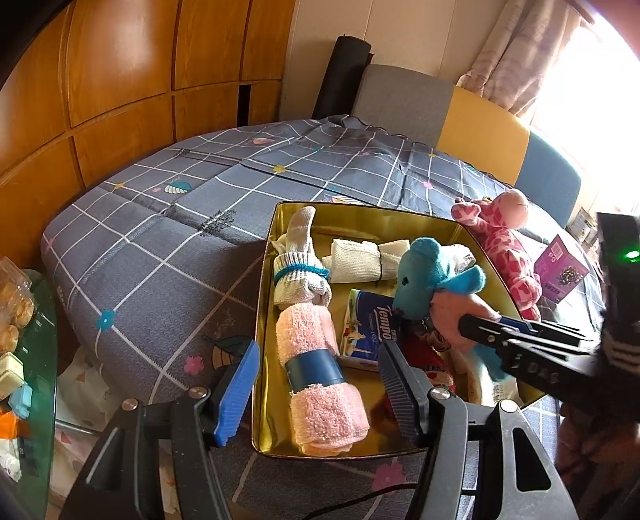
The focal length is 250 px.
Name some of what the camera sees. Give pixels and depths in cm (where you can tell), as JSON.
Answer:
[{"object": "blue plush bear", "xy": [436, 280], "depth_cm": 18.0}, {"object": "bed", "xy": [160, 240], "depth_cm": 29.0}, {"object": "rolled pink towel", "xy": [320, 380], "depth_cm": 16.6}, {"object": "pink giraffe", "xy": [504, 236], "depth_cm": 29.0}, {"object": "gold tin", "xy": [262, 328]}]

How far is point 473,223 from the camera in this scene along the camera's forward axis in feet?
1.042

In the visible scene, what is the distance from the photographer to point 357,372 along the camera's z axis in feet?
0.677

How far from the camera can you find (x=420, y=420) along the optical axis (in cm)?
6.5

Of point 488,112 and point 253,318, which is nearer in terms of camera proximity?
point 253,318

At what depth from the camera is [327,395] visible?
0.154m

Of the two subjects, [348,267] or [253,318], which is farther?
[348,267]

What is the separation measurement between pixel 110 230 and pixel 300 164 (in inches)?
16.30

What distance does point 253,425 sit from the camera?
0.122 meters

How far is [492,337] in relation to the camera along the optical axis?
13.6 cm

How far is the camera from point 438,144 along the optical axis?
0.797m

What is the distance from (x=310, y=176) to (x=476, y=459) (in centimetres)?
52.4

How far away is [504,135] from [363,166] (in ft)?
2.416

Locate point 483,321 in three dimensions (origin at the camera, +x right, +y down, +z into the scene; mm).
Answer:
(121, 31, 148)

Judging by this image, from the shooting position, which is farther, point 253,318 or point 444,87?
point 444,87

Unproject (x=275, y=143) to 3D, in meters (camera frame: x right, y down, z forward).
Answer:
(-0.114, -0.369, 0.586)

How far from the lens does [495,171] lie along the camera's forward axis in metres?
0.742
